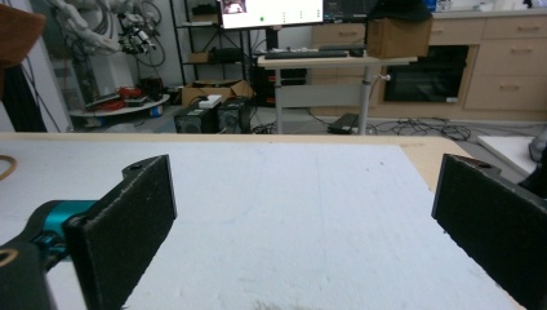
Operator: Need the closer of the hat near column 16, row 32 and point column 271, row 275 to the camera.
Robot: Point column 271, row 275
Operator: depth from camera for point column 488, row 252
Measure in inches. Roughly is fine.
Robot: 3 in
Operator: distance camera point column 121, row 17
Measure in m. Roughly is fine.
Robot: 2.82 m
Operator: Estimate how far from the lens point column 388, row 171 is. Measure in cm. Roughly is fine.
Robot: 36 cm
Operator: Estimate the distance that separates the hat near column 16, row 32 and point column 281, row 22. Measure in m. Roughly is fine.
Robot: 1.52 m
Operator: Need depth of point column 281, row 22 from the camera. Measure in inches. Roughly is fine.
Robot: 66 in
